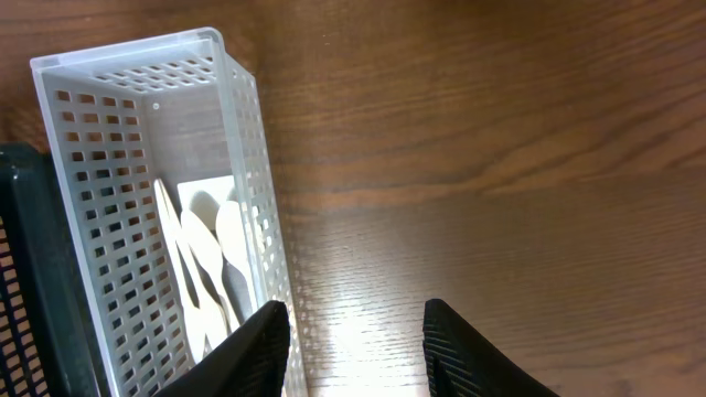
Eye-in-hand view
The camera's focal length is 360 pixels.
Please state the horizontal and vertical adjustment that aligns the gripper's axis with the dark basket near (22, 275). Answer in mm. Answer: It's 293 millimetres left and 124 millimetres down.
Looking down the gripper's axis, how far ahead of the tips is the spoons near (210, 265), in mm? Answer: Roughly 186 millimetres ahead of the tips.
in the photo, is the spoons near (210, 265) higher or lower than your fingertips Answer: In the photo, the spoons near (210, 265) appears higher than the fingertips.
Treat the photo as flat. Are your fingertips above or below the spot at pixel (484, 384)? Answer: In the photo, the fingertips are above the spot at pixel (484, 384).
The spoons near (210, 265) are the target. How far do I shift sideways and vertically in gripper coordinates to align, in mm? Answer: Move 123 millimetres left and 113 millimetres down.
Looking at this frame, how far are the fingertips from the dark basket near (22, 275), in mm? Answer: Something like 368 millimetres.
